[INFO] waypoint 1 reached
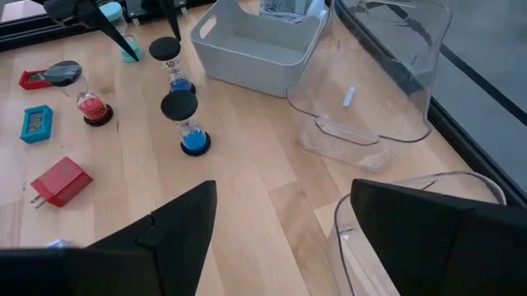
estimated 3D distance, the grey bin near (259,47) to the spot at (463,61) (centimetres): 178
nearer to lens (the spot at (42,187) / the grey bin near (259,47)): spot at (42,187)
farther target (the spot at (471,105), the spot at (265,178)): spot at (471,105)
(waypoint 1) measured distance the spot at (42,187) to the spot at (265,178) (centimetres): 30
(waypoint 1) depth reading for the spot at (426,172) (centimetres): 38
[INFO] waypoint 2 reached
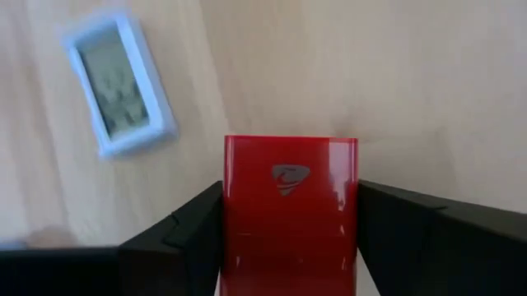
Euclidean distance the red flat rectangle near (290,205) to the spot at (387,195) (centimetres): 3
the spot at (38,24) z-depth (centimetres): 14
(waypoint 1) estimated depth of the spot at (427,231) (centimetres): 7
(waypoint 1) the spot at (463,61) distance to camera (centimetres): 170
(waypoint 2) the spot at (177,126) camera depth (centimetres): 13
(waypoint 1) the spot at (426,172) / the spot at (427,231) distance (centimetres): 37
